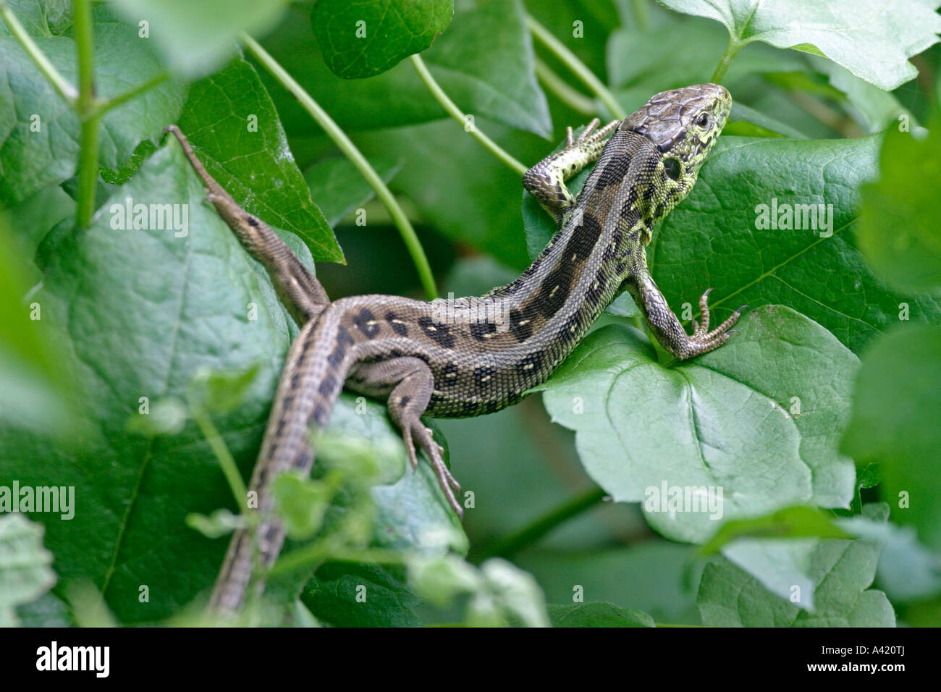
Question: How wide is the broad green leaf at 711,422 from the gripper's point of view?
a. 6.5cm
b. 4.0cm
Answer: b.

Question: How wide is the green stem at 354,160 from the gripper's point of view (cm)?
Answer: 0.2cm

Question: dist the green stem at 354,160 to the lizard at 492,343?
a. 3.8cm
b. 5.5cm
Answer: a.

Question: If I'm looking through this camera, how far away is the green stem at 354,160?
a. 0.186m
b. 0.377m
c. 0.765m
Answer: a.

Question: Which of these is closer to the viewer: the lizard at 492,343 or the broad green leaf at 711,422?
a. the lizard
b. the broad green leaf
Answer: b.

